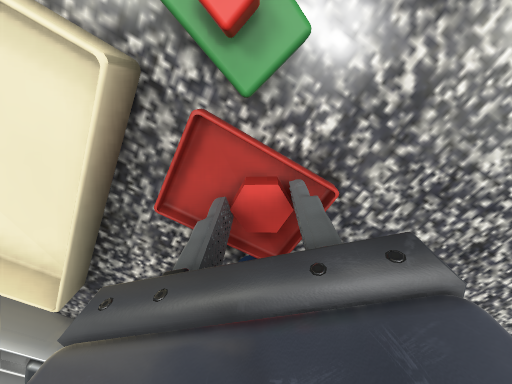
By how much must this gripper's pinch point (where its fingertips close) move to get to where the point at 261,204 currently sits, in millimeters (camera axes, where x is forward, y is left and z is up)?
(-5, -1, -3)

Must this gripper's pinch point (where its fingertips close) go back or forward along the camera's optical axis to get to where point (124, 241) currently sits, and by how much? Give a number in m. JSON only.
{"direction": "forward", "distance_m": 0.040}

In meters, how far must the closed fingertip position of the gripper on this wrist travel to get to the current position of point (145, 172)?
0.096

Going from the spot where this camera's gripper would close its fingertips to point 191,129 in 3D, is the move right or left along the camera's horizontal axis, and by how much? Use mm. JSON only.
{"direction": "left", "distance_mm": 48}

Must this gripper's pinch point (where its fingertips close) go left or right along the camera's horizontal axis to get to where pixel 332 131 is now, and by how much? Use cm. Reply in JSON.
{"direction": "right", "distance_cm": 5.2}

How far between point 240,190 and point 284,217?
4.0 centimetres

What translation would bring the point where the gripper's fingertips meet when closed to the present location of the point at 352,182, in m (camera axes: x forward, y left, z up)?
(0.006, -0.074, 0.014)

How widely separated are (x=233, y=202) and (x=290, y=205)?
43 mm

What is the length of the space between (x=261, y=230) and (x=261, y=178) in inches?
1.63

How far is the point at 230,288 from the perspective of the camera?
60mm

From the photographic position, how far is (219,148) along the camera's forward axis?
0.493ft

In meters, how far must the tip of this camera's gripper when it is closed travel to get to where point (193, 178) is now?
0.056

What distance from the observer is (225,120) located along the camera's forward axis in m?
0.144

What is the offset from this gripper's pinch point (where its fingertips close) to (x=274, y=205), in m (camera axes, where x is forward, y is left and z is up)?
(-0.005, -0.011, -0.004)

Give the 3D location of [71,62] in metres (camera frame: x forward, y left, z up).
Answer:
(0.129, 0.118, 0.083)

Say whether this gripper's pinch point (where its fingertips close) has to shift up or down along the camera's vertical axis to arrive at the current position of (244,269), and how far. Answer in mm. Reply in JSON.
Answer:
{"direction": "down", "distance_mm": 19}

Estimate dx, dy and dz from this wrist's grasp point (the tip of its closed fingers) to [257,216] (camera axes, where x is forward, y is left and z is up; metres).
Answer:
(-0.001, 0.002, -0.013)

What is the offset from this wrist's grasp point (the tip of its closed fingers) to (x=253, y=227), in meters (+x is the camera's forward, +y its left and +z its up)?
(0.004, 0.005, -0.022)

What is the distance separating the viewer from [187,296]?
6.2cm

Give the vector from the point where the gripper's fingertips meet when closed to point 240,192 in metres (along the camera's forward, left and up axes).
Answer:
(-0.009, 0.014, 0.006)
